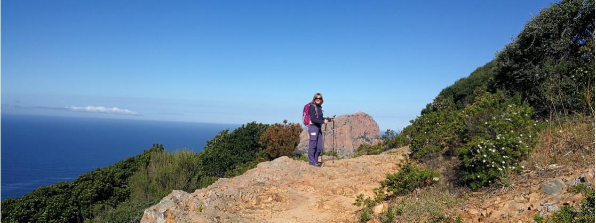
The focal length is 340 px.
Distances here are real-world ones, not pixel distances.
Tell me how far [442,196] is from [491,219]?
1.38 m

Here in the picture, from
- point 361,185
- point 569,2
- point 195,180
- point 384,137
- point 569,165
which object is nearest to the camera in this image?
point 569,165

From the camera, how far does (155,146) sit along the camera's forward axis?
647 inches

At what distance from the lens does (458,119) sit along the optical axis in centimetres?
989

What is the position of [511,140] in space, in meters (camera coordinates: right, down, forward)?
(3.93, 0.53, 6.29)

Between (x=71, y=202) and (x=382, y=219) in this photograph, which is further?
(x=71, y=202)

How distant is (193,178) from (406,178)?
31.2ft

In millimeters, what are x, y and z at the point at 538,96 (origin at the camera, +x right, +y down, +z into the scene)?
(7638, -466, 10867)

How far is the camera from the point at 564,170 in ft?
17.5

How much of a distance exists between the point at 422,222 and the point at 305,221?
2.17m

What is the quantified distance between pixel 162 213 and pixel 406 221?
427 centimetres

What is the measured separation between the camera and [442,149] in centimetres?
1009

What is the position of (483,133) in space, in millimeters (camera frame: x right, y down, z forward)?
(4008, 466, 7391)

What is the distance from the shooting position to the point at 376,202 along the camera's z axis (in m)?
6.79

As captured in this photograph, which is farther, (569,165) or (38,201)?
(38,201)

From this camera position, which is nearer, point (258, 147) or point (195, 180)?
point (195, 180)

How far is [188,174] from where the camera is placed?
1365cm

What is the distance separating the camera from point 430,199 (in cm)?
593

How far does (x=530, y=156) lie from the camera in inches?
250

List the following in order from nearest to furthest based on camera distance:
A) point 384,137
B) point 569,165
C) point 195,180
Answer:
point 569,165 < point 195,180 < point 384,137

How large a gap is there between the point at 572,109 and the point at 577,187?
5685 mm

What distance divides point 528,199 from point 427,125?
22.7ft

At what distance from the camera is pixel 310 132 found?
10.3 meters
